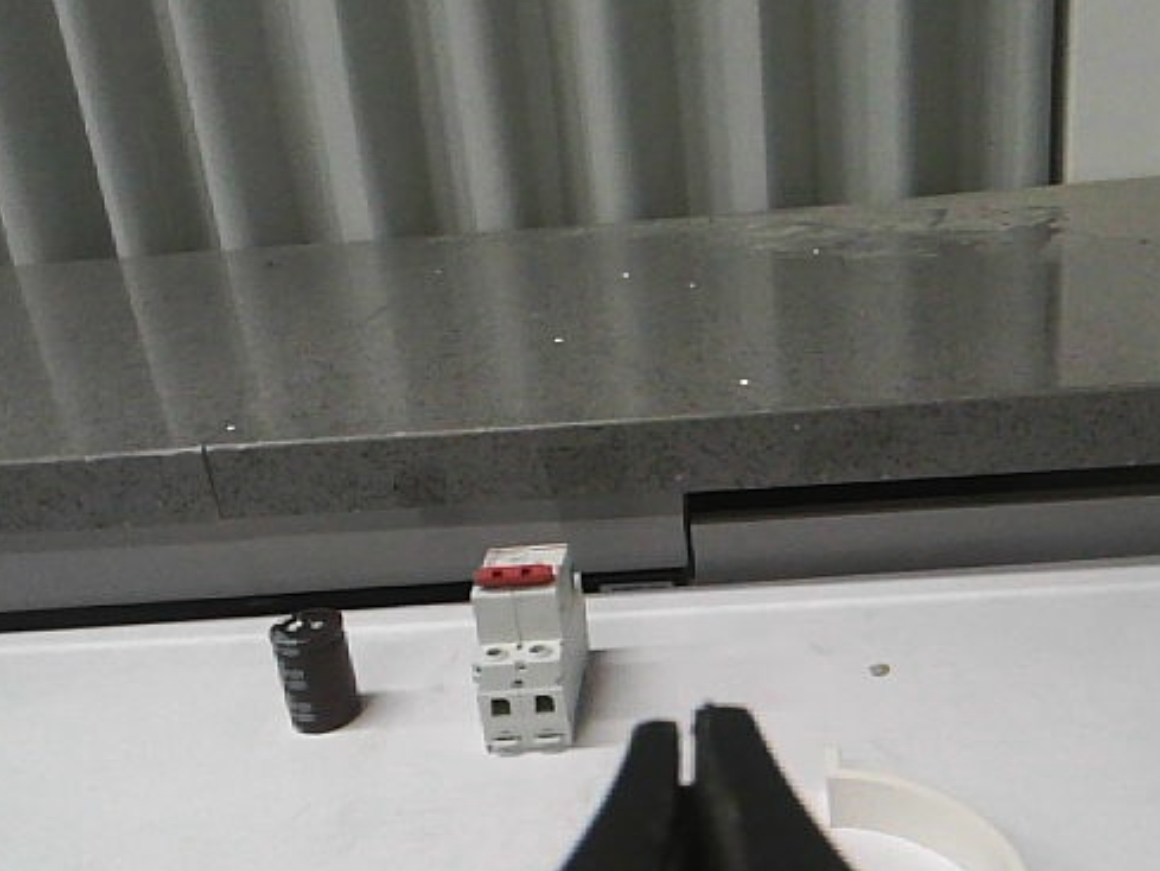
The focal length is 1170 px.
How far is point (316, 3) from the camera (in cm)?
106.1
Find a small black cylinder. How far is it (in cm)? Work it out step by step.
Location: (307, 641)
Edges: (302, 611), (328, 729)
Size in the image = √((328 − 302)² + (729 − 611)²) = 121 px
True size ≈ 5.2 cm
Distance from the camera = focal length × true size ÷ size in the image = 1170 × 5.2 ÷ 121 = 50.3 cm
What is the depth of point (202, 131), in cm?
110.7
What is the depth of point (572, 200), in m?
1.152
